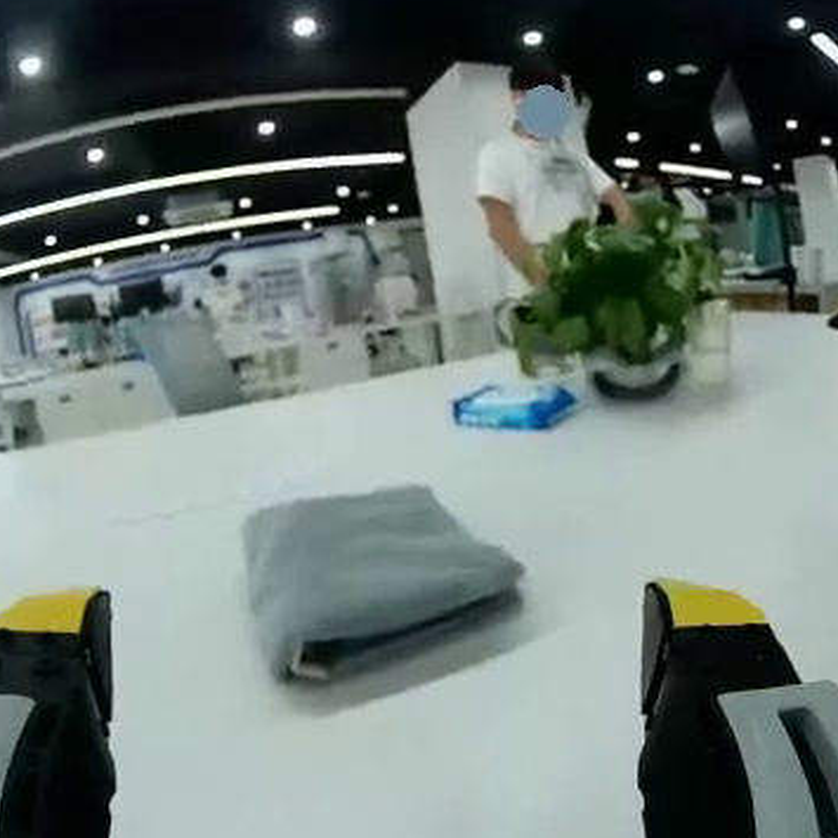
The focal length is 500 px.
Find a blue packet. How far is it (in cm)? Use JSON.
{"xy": [515, 404], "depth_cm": 70.2}
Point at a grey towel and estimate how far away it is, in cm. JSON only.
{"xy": [374, 574], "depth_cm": 30.9}
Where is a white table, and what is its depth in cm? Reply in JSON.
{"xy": [751, 482], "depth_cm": 38.6}
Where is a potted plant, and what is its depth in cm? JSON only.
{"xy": [624, 303], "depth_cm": 63.6}
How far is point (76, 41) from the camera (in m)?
2.281
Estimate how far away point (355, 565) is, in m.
0.323
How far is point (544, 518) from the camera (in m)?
0.434
